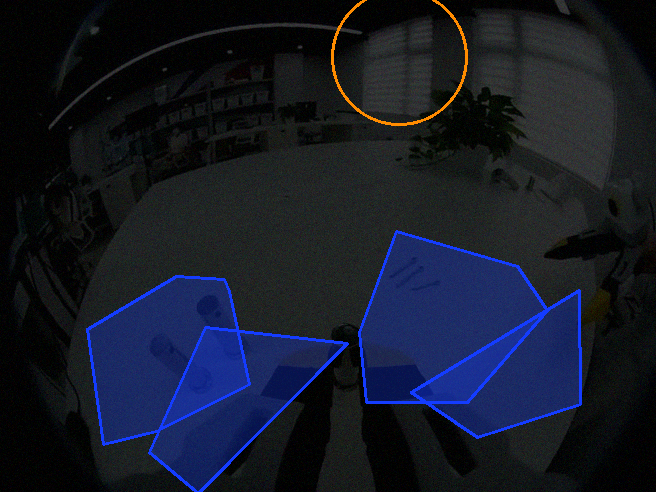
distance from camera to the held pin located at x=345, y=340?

10.3 cm

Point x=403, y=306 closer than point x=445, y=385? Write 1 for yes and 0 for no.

0

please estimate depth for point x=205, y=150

364.9 cm

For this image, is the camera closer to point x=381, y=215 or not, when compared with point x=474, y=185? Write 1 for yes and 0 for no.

1

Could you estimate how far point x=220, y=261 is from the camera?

26.7 cm

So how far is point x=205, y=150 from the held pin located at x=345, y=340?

514.0 cm

